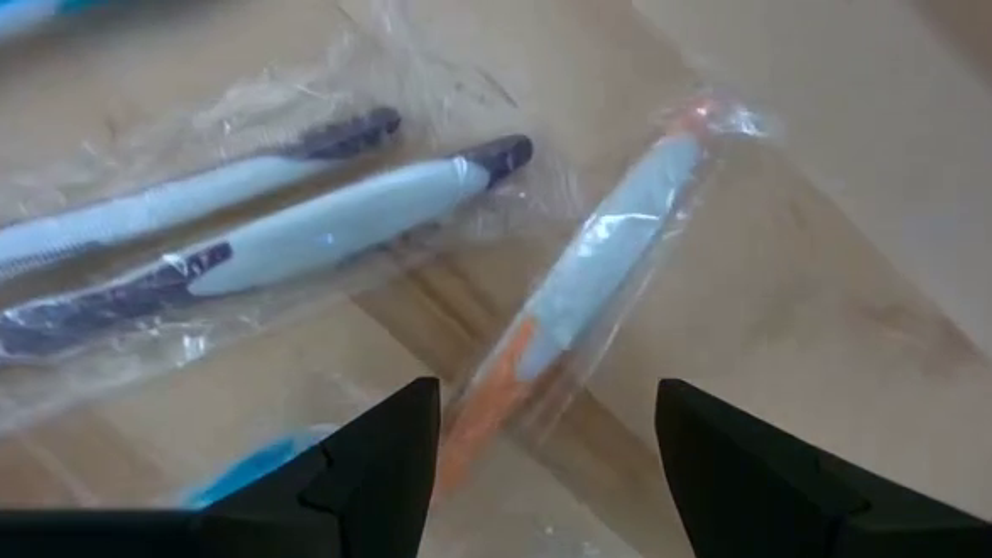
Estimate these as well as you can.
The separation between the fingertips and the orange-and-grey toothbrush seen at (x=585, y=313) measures 2 centimetres.
